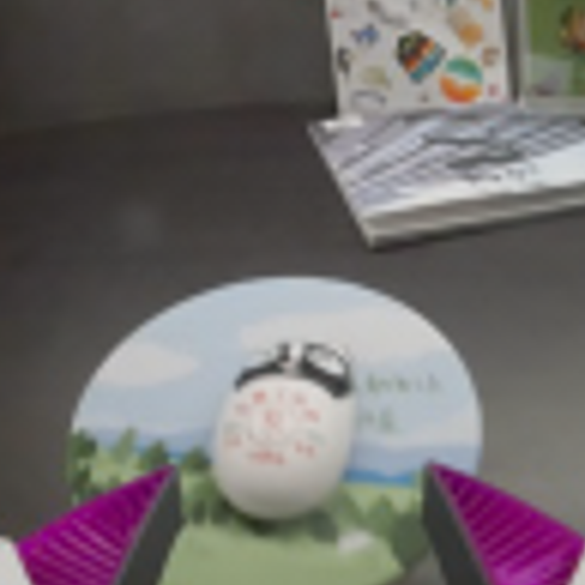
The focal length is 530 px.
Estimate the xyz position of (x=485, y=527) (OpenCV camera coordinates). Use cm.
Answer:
(4.8, 5.9, 11.7)

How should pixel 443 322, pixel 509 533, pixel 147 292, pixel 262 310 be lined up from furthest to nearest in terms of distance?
pixel 147 292, pixel 262 310, pixel 443 322, pixel 509 533

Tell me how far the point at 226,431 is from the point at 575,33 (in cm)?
54.3

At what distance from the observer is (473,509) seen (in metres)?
0.13

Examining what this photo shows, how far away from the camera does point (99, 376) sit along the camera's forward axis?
1.003 ft

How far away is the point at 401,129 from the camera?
0.52m

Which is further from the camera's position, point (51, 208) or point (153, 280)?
point (51, 208)

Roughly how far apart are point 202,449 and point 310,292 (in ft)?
0.43

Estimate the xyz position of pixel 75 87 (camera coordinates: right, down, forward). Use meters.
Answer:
(-0.315, -0.294, 0.678)

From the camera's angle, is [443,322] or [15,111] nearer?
[443,322]

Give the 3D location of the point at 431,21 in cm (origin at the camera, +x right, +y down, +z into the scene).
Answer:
(16.0, -30.9, 53.3)

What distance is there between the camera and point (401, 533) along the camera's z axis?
0.692 ft

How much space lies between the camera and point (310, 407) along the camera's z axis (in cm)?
23.2

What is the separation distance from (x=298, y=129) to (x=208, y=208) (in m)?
0.18

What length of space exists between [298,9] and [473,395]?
20.24 inches

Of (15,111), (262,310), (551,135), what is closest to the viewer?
(262,310)

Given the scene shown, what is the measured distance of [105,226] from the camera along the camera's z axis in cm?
45.9

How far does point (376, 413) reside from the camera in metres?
0.27

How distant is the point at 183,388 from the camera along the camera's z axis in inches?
11.55

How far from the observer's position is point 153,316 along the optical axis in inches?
13.81

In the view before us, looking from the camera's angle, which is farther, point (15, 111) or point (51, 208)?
point (15, 111)

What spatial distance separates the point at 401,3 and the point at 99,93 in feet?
1.42

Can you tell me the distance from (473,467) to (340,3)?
0.50 meters
